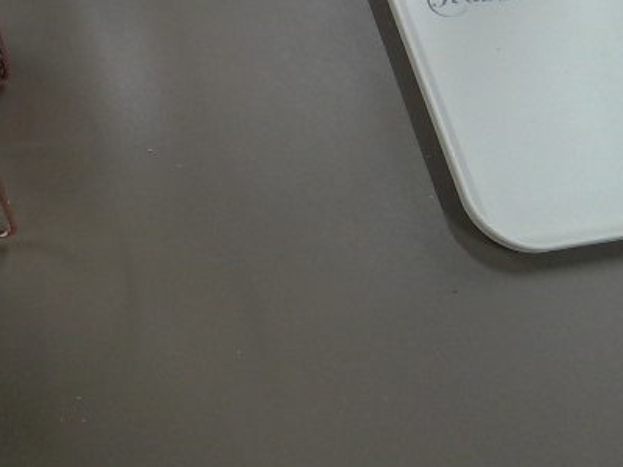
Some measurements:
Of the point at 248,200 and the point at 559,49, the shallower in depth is the point at 248,200.
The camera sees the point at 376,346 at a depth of thirty-five centimetres.
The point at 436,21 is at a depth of forty-four centimetres.
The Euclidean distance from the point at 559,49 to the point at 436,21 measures eight centimetres.
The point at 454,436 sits thirty-four centimetres from the camera.
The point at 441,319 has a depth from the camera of thirty-six centimetres.
